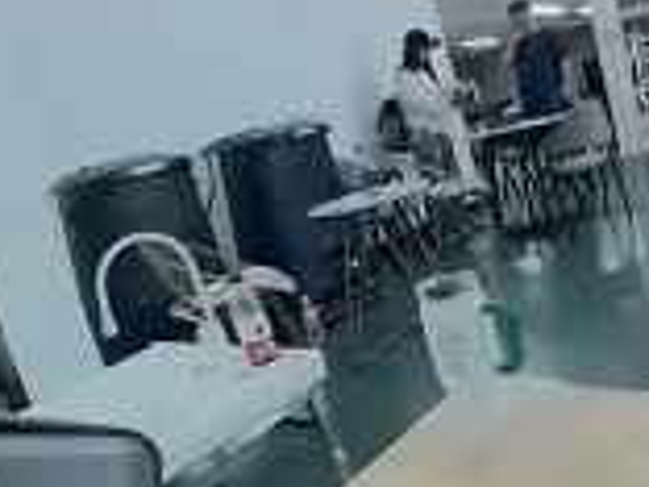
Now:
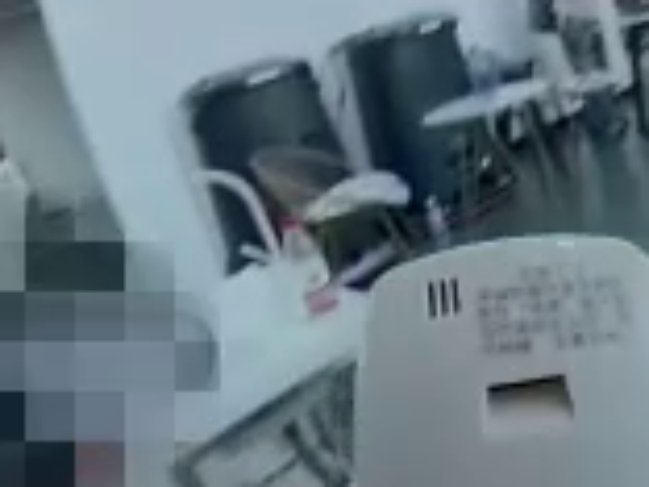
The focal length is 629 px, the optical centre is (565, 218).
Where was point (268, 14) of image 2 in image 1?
[142, 116]
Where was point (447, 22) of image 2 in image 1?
[320, 128]
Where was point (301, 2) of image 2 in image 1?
[174, 103]
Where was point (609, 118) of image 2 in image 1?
[456, 226]
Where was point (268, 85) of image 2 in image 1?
[150, 177]
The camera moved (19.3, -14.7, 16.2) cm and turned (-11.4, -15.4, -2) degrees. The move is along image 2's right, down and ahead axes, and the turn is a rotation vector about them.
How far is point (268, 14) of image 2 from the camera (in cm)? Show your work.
Match in image 1: (142, 116)
Lens distortion: too large to triangulate
Estimated depth ≈ 268.6 cm
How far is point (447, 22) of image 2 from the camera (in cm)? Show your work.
Match in image 1: (320, 128)
Lens distortion: too large to triangulate
Estimated depth ≈ 301.0 cm
